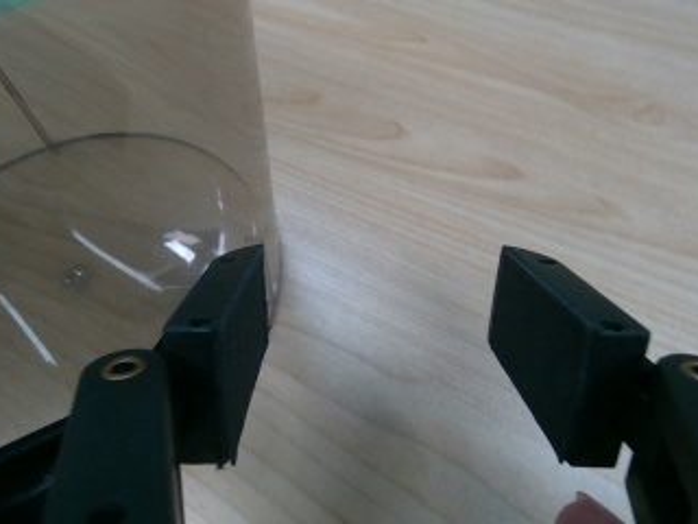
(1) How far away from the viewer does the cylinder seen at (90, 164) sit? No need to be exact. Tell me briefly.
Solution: 190 mm, roughly.
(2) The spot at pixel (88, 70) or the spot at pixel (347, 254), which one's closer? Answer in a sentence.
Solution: The spot at pixel (347, 254) is nearer.
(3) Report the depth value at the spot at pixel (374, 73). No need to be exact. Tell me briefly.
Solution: Approximately 219 mm.
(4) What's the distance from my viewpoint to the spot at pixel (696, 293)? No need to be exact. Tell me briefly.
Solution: Estimated at 159 mm.
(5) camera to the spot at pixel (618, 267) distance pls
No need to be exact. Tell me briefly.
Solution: Depth: 164 mm.
